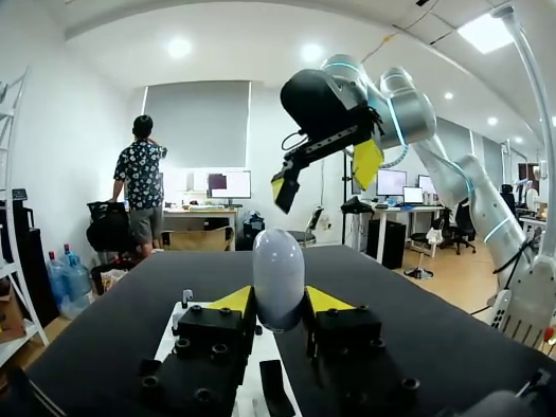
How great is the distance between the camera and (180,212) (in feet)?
6.846

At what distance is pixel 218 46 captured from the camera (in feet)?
5.983

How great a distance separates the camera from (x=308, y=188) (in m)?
2.980

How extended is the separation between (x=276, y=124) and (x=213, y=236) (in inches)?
79.93

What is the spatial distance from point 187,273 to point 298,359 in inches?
14.57

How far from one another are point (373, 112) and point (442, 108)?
4117mm

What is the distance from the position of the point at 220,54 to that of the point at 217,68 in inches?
13.45

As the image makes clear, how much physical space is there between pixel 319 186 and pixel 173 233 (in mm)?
2168

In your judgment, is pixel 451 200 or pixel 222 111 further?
pixel 222 111

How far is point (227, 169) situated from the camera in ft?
9.145

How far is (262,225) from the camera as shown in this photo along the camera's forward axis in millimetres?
2568

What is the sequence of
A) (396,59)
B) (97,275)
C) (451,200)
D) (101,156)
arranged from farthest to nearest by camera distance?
1. (101,156)
2. (396,59)
3. (97,275)
4. (451,200)

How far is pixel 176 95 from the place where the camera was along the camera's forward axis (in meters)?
2.607

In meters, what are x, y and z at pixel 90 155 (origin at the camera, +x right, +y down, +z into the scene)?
(-2.106, -0.588, 1.793)

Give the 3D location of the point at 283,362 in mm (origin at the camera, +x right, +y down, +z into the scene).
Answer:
(6, 188, 226)

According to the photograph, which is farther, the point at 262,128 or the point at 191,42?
the point at 262,128

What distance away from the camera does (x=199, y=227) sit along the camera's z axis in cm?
258.8

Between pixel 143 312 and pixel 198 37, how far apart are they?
2349 millimetres

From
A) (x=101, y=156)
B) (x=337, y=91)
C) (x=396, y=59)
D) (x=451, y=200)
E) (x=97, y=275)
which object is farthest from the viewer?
(x=101, y=156)

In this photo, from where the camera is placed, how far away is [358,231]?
2.832 meters

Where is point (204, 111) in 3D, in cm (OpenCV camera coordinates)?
(-98.5, -130.0, 269.0)

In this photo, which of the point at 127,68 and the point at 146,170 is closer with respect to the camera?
the point at 146,170

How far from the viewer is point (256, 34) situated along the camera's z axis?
1.673 m
